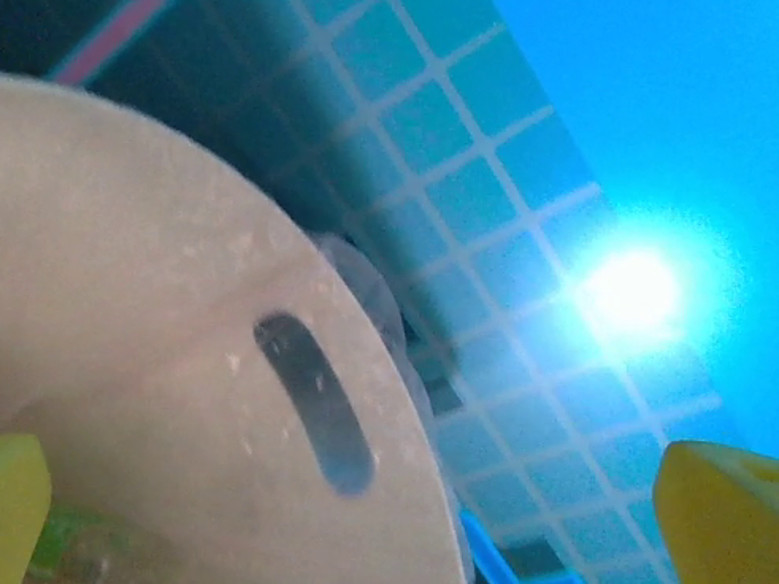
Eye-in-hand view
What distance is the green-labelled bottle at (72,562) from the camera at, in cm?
28.9 cm
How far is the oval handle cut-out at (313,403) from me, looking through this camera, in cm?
27.5 cm
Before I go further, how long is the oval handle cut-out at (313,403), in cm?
8.6 cm
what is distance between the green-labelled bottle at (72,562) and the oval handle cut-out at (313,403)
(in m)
0.140 m
